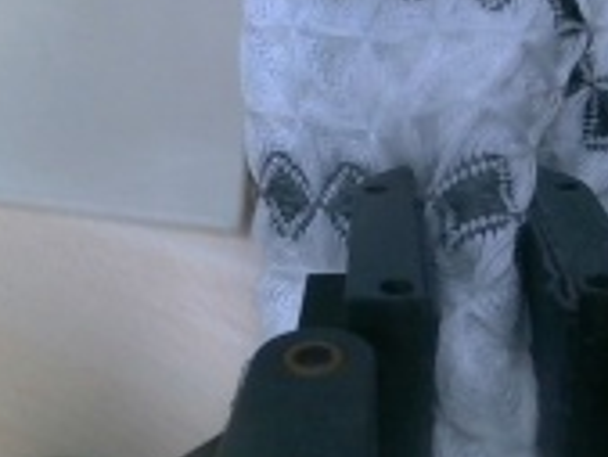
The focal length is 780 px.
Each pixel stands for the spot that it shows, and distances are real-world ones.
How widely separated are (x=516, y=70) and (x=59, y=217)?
0.332 feet

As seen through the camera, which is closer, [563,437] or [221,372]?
[563,437]

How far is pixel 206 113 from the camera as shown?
0.537ft

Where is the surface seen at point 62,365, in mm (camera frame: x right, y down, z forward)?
(-41, 24, 144)

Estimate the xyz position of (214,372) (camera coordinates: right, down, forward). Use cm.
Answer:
(-1.5, 2.5, 13.9)

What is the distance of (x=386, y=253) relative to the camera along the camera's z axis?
79mm

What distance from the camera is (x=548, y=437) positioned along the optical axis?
7.9 cm

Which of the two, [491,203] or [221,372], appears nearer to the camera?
[491,203]

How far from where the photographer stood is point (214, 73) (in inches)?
6.61

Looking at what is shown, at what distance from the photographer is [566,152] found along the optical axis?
9.3 centimetres

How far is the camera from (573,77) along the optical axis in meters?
0.090

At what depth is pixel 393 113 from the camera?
0.092 m

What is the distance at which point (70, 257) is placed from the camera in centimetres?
15.3

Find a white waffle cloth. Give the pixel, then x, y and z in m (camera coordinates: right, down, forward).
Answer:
(444,26), at (0.017, -0.024, 0.090)

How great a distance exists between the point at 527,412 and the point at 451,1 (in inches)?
1.86

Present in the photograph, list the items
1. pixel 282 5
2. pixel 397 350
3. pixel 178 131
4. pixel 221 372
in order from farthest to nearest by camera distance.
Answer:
pixel 178 131 → pixel 221 372 → pixel 282 5 → pixel 397 350

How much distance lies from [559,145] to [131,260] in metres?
0.087

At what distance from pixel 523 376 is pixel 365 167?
1.22 inches
